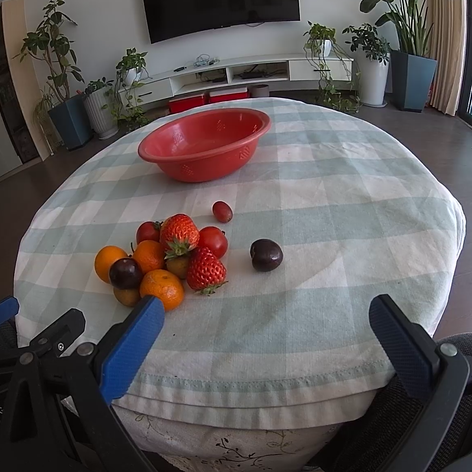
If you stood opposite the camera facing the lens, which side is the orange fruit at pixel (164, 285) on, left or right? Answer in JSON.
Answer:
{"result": "right"}
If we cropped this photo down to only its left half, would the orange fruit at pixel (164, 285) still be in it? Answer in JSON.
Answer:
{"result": "yes"}
